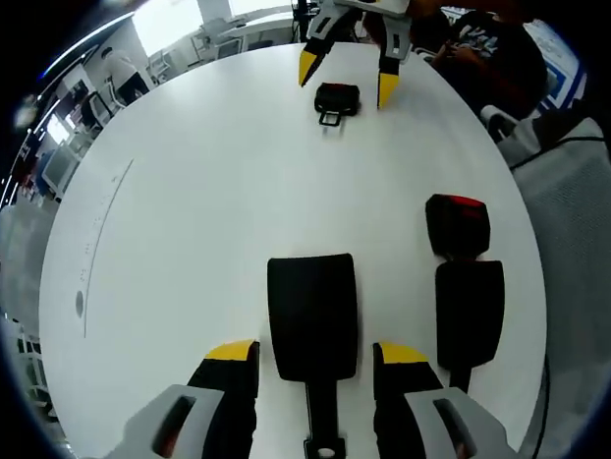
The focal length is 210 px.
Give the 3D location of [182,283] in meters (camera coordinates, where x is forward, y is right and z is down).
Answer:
(0.137, -0.096, 0.040)

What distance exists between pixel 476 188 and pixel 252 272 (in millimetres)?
211

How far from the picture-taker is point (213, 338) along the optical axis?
0.119 metres

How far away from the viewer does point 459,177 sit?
0.502 ft

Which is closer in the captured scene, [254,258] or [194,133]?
[254,258]

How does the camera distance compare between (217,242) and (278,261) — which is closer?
(278,261)

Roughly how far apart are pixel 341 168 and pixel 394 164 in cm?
4.7

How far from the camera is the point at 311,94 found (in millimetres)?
219

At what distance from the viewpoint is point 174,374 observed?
0.107 meters

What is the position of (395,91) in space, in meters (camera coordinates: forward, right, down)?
(0.217, 0.118, -0.187)

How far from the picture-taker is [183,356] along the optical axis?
11.4cm

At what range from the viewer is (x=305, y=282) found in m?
0.103

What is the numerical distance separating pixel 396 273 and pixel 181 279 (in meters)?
0.157

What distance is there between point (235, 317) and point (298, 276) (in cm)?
5.8

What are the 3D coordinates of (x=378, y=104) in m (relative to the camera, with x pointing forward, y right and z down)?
(0.194, 0.080, -0.142)

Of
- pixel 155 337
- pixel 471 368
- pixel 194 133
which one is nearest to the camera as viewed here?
pixel 471 368

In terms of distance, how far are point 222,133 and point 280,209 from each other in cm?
13.0

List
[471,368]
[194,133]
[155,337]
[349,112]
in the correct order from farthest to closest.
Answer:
1. [194,133]
2. [349,112]
3. [155,337]
4. [471,368]

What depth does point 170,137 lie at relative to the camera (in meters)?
0.222

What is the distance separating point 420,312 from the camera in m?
0.113

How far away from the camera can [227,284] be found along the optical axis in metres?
0.134

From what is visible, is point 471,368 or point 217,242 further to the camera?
point 217,242

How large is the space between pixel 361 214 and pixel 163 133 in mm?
296
